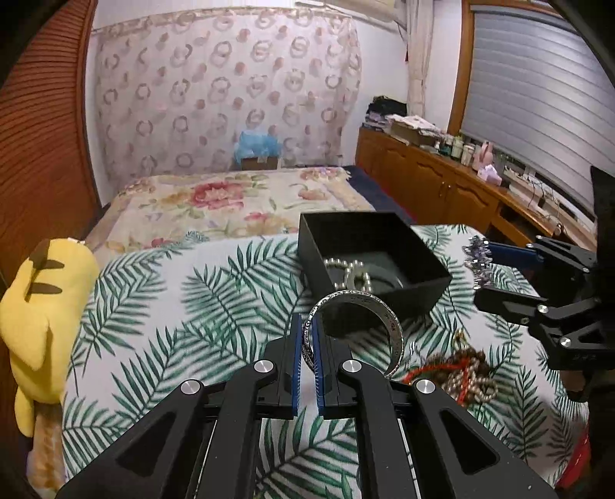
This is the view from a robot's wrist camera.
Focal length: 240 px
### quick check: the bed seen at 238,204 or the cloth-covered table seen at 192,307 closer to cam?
The cloth-covered table.

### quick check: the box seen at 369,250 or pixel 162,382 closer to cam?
Pixel 162,382.

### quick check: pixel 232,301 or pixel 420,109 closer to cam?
Pixel 232,301.

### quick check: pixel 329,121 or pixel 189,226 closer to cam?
Pixel 189,226.

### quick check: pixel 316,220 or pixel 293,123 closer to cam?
Pixel 316,220.

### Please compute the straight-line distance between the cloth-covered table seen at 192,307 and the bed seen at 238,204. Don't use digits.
Thirty-three inches.

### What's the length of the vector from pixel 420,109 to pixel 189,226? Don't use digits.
Eighty-two inches.

